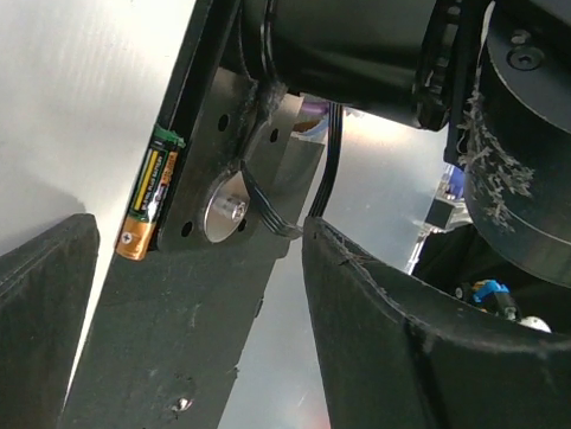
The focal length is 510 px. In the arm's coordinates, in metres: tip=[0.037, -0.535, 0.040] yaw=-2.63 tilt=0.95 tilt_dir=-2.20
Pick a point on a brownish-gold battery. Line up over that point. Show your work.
Brownish-gold battery: at (148, 203)
Going straight down, the gripper lands at: (132, 192)
Gap right in the image ≈ 0.003 m
Gap up in the image ≈ -0.004 m
Image right, in the arm's axes = (cos(yaw), sin(yaw)) = (cos(-2.63), sin(-2.63)) = (-0.872, -0.490)
Image up, in the arm's axes = (-sin(yaw), cos(yaw)) = (0.490, -0.872)
Move = gap right × image right + gap up × image up = 0.003 × (-0.872, -0.490) + (-0.004) × (0.490, -0.872) = (-0.005, 0.002) m
New position = tip + move = (0.037, -0.535) + (-0.005, 0.002) = (0.032, -0.533) m
Length of the move = √((-0.005)² + 0.002²) = 0.005 m
Already lined up (within 0.02 m)? 0.005 < 0.02, so yes
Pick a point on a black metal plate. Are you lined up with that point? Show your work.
Black metal plate: at (187, 338)
Going straight down, the gripper lands at: (132, 192)
Gap right in the image ≈ 0.025 m
Gap up in the image ≈ -0.092 m
Image right, in the arm's axes = (cos(yaw), sin(yaw)) = (cos(-2.63), sin(-2.63)) = (-0.872, -0.490)
Image up, in the arm's axes = (-sin(yaw), cos(yaw)) = (0.490, -0.872)
Move = gap right × image right + gap up × image up = 0.025 × (-0.872, -0.490) + (-0.092) × (0.490, -0.872) = (-0.067, 0.068) m
New position = tip + move = (0.037, -0.535) + (-0.067, 0.068) = (-0.030, -0.467) m
Length of the move = √((-0.067)² + 0.068²) = 0.095 m
Lined up (within 0.02 m)? 0.095 ≥ 0.02, so no
